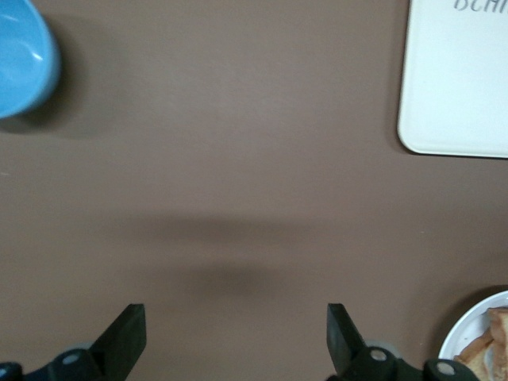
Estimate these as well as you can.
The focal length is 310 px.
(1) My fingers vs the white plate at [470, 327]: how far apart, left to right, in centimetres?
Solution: right 31 centimetres
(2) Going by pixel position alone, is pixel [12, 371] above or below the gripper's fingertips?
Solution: below
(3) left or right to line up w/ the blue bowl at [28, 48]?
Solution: left
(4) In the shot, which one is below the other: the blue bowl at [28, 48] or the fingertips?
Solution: the fingertips
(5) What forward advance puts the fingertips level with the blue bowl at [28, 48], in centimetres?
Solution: 18 centimetres
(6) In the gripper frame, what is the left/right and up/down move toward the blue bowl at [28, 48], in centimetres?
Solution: left 24 centimetres and up 20 centimetres
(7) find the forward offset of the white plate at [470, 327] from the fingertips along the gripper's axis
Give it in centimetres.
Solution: 25 centimetres
